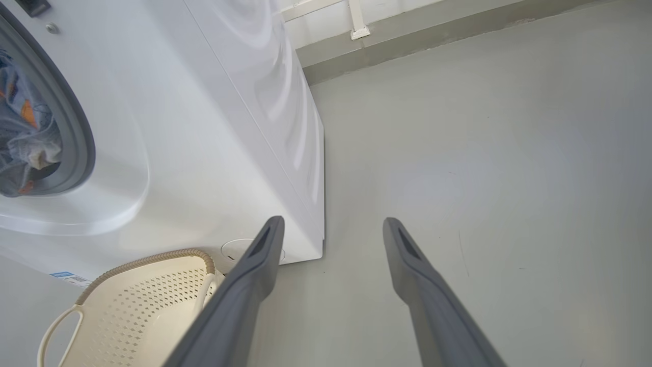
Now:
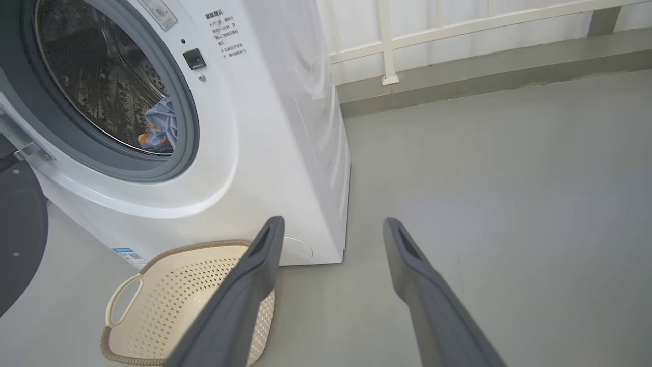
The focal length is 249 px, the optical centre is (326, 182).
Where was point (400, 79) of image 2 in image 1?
[371, 30]
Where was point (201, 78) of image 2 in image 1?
[52, 30]
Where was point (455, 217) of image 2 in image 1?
[449, 185]
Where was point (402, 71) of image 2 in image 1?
[373, 23]
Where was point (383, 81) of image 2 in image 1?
[352, 35]
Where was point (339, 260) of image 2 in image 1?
[318, 255]
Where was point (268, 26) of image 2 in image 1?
out of view
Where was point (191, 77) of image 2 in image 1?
[38, 30]
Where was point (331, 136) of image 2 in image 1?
[290, 104]
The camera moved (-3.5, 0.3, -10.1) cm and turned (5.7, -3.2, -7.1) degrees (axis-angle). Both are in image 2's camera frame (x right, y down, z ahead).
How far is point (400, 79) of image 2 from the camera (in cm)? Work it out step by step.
In image 1: (371, 30)
Lens distortion: small
Without the rotation = (371, 30) rotated by (-5.7, 3.2, 7.1) degrees = (399, 68)
Parallax in y = 68 − 79 = -11 px
Pixels from centre = 68 − 182 = -114 px
Depth = (focal length × move down − pixels from centre × move ahead) ÷ parallax = (249 × 0.3 − (-114) × (-10.1)) ÷ (-11) = (74.7 − 1151.4) ÷ (-11) = -1076.7 ÷ (-11) = 97.9 cm
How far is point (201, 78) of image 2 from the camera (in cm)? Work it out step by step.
In image 1: (52, 30)
Lens distortion: too large to triangulate
Depth by eye ≈ 30.4 cm
